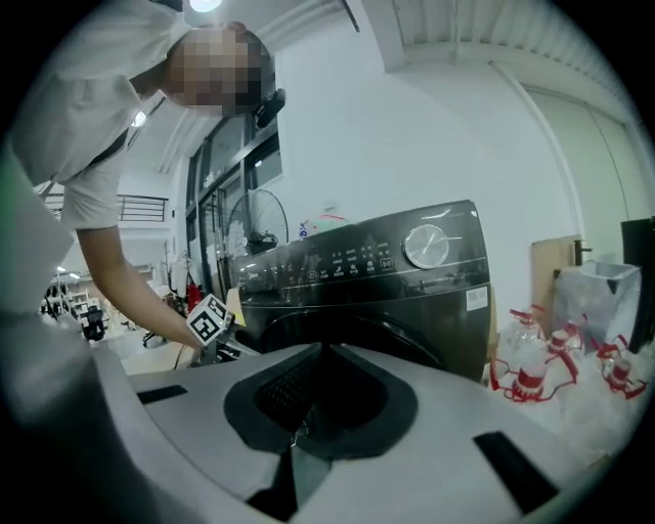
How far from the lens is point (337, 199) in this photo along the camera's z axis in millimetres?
1100

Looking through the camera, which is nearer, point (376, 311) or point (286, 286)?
point (376, 311)

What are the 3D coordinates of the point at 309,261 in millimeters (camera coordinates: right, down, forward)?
(-35, -10, 295)

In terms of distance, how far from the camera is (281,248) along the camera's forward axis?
32.8 cm

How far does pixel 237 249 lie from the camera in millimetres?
2116

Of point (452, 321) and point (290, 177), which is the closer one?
point (452, 321)

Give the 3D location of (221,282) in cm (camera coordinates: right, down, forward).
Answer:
(-180.7, 27.8, 233.1)

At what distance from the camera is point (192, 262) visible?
2523mm

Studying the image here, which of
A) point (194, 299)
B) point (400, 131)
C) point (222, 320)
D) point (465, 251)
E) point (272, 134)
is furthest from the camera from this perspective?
point (194, 299)

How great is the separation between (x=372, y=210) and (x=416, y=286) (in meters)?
0.905

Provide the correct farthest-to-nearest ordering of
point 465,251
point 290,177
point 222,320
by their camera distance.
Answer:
point 290,177, point 222,320, point 465,251

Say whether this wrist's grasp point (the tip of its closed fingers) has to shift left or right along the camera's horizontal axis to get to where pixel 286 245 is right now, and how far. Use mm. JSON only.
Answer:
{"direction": "left", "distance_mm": 82}

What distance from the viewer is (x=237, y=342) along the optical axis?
1.051 ft

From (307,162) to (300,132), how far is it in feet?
1.216

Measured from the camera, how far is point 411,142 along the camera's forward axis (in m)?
0.820

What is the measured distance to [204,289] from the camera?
264.8 cm

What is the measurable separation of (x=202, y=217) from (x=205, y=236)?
44.3 centimetres

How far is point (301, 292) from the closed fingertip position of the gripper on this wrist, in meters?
0.207

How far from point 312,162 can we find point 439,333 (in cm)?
139.7

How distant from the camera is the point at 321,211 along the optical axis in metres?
1.166

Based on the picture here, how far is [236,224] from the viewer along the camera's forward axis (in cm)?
209.5

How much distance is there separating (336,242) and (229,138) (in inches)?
146.12

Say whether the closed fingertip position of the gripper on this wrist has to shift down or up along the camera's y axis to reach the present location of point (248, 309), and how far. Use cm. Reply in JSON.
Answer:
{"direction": "down", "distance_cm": 7.2}

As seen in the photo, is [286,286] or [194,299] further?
[194,299]

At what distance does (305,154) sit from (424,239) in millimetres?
1393

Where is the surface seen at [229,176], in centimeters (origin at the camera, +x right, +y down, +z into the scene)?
(-160.5, -147.9, 208.0)

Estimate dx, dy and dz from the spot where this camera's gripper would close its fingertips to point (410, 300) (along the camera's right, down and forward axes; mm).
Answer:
(137, 0, 116)
